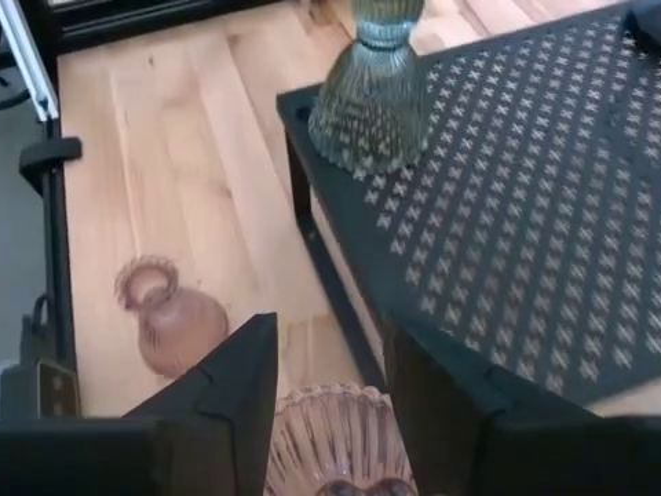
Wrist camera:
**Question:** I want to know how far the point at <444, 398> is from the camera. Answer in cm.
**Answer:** 7.6 cm

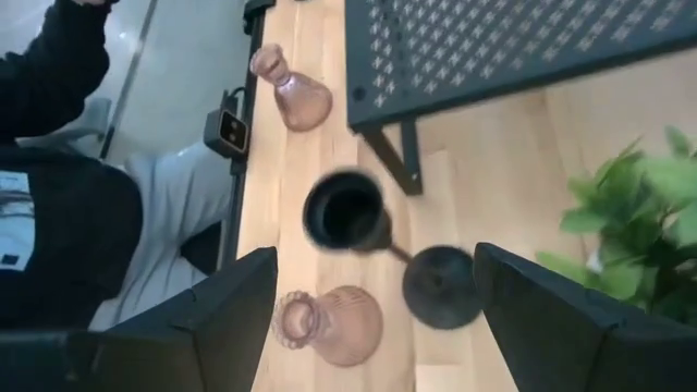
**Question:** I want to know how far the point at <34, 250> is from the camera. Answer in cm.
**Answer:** 60.2 cm

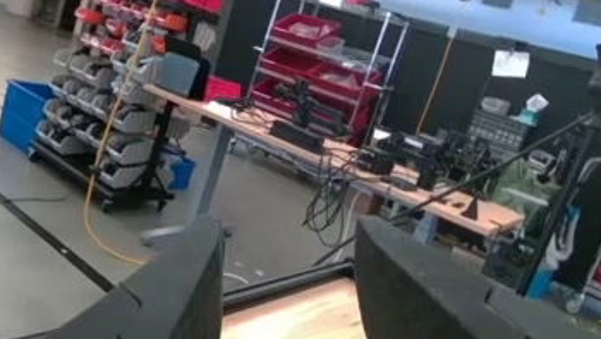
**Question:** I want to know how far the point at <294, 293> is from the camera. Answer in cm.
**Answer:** 72.9 cm

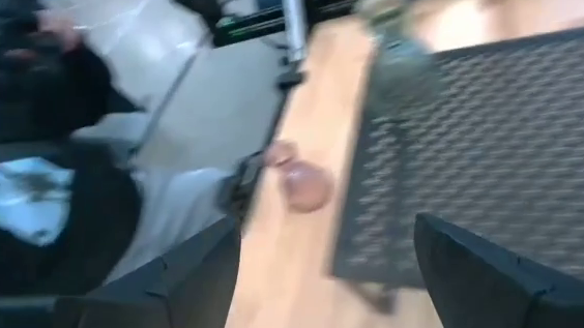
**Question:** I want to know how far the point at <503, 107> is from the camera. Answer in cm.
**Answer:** 25.2 cm

